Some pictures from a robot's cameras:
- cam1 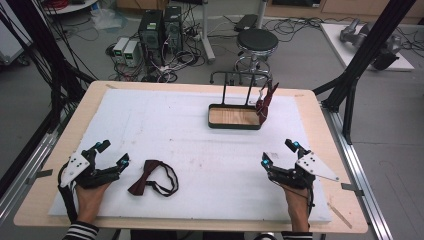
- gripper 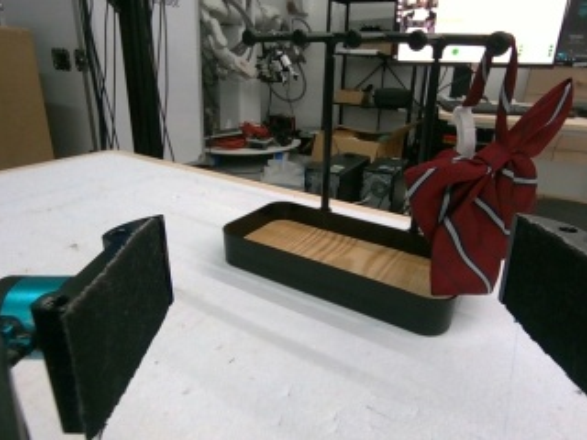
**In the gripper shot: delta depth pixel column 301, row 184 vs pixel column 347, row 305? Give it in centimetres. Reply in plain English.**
Pixel column 301, row 184 sits deeper in the scene than pixel column 347, row 305, by 238.4 cm.

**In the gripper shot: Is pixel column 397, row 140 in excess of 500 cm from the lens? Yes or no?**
no

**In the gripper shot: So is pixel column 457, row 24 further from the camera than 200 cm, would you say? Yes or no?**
no

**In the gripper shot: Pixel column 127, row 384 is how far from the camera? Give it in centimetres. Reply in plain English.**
Pixel column 127, row 384 is at a depth of 7.6 cm.

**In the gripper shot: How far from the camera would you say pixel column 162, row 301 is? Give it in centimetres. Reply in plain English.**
Pixel column 162, row 301 lies at roughly 9.6 cm from the camera.

